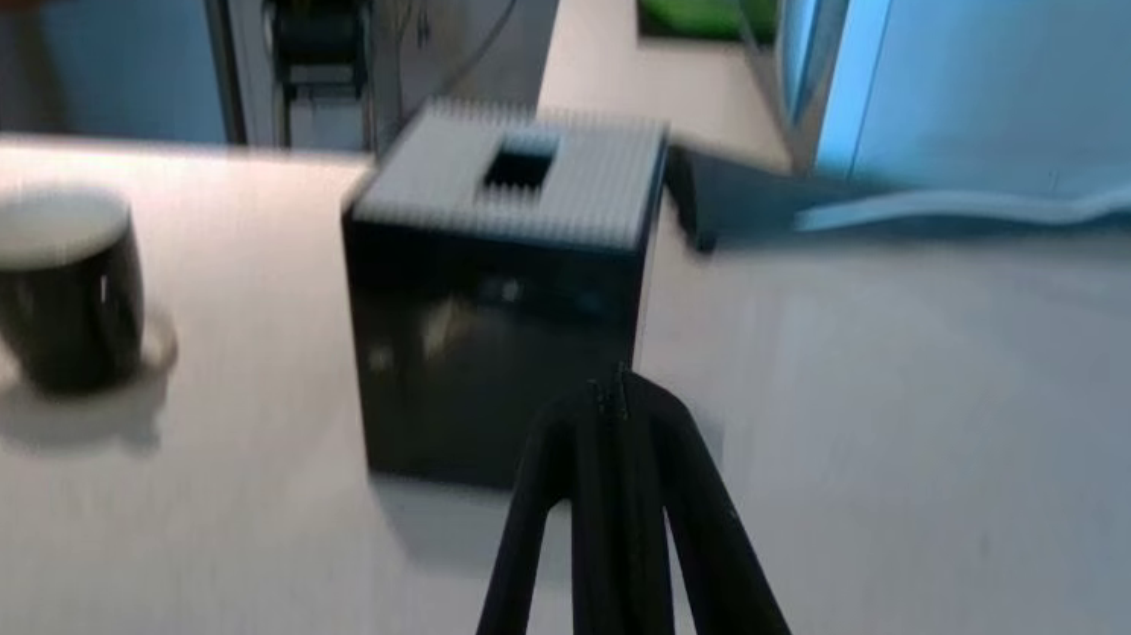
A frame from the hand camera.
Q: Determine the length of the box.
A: Roughly 18.7 centimetres.
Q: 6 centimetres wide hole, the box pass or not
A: No.
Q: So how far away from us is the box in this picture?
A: Roughly 42.6 centimetres.
